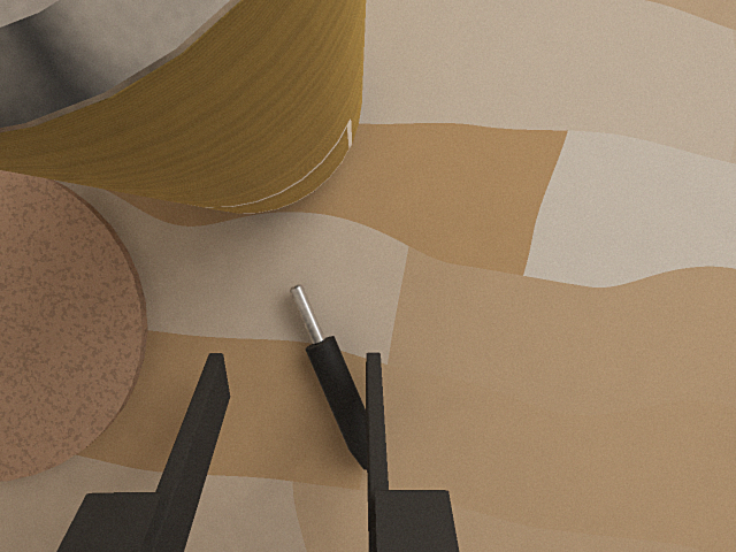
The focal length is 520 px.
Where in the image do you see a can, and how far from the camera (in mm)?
[182,96], 42 mm

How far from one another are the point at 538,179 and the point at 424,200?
3.4 centimetres

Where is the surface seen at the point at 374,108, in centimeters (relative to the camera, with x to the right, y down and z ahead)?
(0.2, -4.9, 15.1)

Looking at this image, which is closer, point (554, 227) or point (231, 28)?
point (231, 28)

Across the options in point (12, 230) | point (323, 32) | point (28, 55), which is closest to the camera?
point (28, 55)

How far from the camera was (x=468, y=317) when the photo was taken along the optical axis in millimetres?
157

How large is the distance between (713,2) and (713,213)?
6.1 centimetres

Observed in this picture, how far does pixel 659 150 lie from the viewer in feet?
0.506

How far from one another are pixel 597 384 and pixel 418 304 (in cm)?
6.0

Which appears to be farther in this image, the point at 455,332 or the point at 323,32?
the point at 455,332

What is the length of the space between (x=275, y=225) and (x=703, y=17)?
0.138m

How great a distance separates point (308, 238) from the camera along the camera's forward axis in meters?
0.154

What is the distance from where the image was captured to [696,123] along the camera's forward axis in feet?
0.504

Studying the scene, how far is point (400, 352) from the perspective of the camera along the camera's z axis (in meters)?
0.157

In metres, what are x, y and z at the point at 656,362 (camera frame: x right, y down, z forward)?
(0.088, 0.026, 0.159)

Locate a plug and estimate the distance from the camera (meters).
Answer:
(335, 380), 0.148 meters

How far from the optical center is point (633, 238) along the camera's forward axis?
0.156 metres

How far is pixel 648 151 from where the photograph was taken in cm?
15.4

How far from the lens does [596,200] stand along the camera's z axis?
15.5 centimetres
